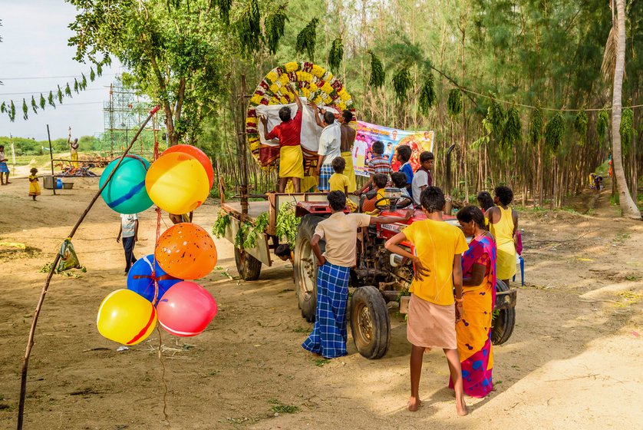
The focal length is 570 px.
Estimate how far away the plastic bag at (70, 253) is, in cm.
364.3
